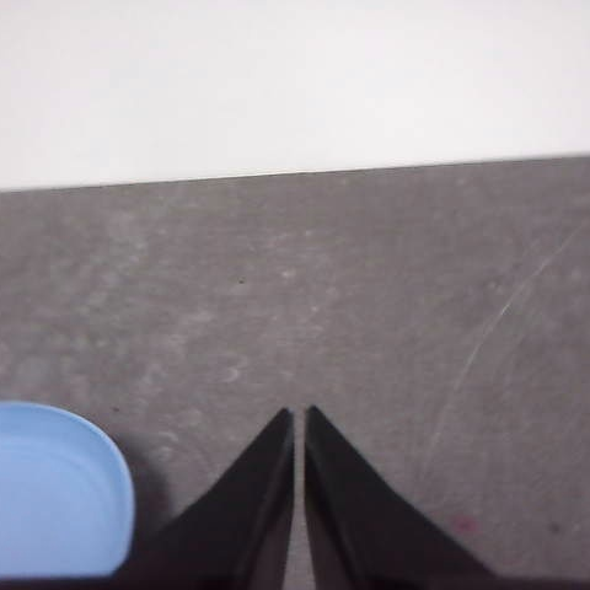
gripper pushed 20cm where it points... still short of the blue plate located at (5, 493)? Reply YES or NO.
NO

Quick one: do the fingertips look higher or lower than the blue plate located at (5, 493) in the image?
higher

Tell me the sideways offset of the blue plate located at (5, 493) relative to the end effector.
14.7cm left

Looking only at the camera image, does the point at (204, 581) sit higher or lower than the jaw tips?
lower

